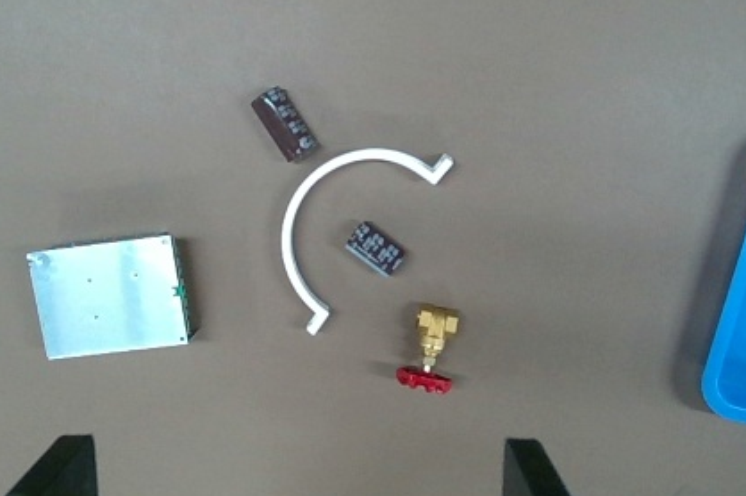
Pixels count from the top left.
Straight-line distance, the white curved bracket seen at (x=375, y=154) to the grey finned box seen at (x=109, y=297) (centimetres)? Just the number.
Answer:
26.4
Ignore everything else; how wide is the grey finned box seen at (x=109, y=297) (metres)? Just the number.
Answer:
0.130
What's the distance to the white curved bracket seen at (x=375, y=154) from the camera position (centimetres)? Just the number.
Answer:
60.7
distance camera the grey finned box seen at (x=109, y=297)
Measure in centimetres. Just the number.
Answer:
60.4
